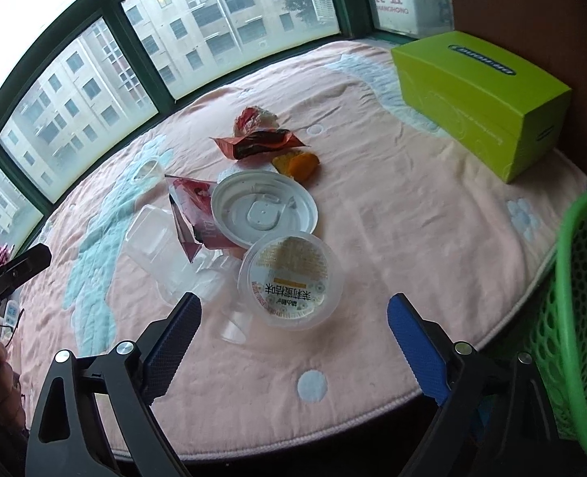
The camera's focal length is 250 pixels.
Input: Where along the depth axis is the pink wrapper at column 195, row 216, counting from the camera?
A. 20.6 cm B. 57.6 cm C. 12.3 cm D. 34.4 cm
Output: A.
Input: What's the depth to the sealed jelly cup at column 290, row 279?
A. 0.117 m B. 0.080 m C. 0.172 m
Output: C.
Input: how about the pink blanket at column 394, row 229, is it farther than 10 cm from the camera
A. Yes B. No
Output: A.
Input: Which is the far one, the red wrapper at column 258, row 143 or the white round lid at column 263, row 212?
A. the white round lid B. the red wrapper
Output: B.
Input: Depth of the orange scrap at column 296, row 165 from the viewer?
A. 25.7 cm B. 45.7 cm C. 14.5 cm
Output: A.
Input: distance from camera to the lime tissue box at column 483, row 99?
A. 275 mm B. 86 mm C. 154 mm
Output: C.
